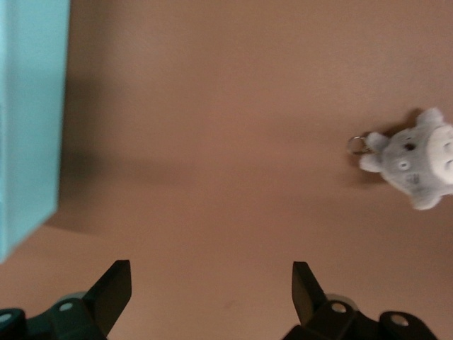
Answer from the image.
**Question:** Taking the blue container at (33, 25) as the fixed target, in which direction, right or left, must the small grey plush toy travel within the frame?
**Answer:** left

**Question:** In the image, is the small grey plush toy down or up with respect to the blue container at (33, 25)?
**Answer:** down

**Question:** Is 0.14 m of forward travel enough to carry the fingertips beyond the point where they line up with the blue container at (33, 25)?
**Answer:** yep

